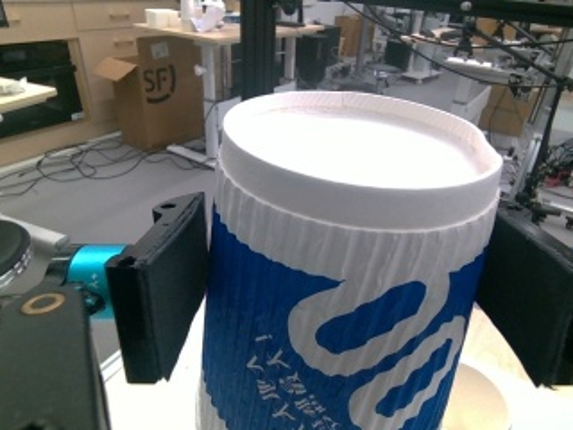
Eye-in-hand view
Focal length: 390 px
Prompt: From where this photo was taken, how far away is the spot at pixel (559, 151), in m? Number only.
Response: 2.487

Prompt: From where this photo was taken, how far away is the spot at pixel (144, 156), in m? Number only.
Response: 2.363

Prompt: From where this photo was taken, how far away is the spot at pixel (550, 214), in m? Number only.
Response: 1.965

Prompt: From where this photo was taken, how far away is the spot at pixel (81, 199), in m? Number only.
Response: 1.913

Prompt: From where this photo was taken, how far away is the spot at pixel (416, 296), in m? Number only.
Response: 0.066

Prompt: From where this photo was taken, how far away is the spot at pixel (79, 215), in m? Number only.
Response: 1.804

